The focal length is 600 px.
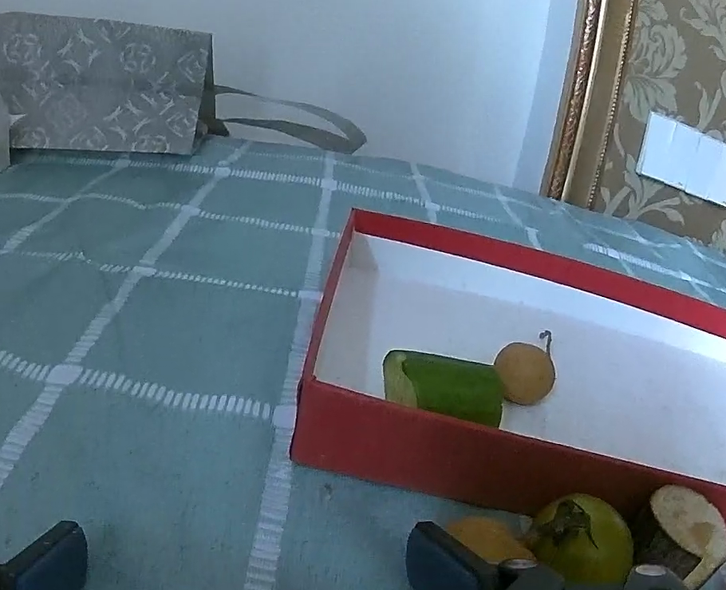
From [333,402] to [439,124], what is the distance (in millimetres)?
704

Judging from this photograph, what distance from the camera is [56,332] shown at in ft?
0.78

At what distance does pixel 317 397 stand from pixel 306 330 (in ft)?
0.35

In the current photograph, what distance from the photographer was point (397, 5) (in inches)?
29.47

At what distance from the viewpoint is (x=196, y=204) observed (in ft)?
1.35

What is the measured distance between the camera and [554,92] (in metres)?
0.74

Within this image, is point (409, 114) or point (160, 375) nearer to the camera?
point (160, 375)

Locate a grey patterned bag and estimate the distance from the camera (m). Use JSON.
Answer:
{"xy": [103, 84], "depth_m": 0.482}

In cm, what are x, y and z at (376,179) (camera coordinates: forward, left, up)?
(57.0, -1.5, 11.1)

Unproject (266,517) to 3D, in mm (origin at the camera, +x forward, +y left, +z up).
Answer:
(171, 28, -67)

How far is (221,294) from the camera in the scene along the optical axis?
29.8cm

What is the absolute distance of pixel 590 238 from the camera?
562mm

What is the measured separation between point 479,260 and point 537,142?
1.651 feet

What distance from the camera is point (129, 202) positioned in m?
0.40

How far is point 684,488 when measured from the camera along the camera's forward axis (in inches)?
6.95

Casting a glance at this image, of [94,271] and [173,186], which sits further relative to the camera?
[173,186]

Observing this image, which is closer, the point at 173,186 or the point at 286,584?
the point at 286,584

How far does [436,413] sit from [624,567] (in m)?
0.08
